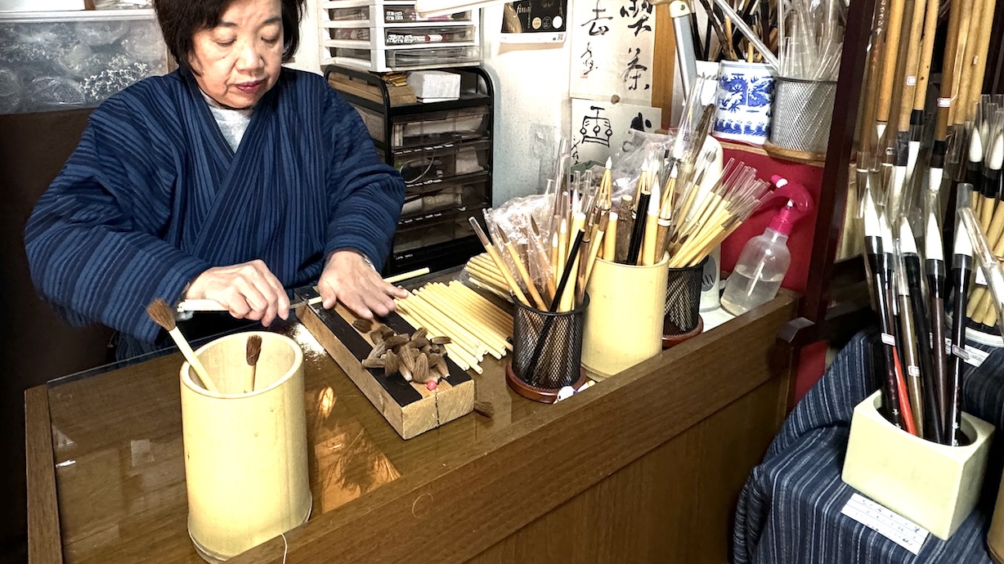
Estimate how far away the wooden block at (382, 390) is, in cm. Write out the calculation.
Edge pixels: (303, 304), (419, 435)
Actual size ≈ 20.7 cm
Size in the image = sqrt((419 - 303)^2 + (435 - 304)^2) = 175 px
Focal length ≈ 690 px
Depth = focal length * actual size / size in the image = 690 * 20.7 / 175 = 81.6 cm
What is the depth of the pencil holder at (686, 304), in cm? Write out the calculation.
Edge pixels: (703, 260), (665, 348)
Actual size ≈ 14.5 cm
Size in the image = sqrt((703 - 665)^2 + (348 - 260)^2) = 96 px
Depth = focal length * actual size / size in the image = 690 * 14.5 / 96 = 104.2 cm
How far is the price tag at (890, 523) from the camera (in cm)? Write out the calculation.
Edge pixels: (847, 501), (924, 544)
Actual size ≈ 11.5 cm
Size in the image = sqrt((924 - 847)^2 + (544 - 501)^2) = 88 px
Depth = focal length * actual size / size in the image = 690 * 11.5 / 88 = 90.2 cm
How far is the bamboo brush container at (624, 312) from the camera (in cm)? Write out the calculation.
Edge pixels: (609, 261), (599, 380)
Actual size ≈ 16.1 cm
Size in the image = sqrt((609 - 599)^2 + (380 - 261)^2) = 119 px
Depth = focal length * actual size / size in the image = 690 * 16.1 / 119 = 93.4 cm
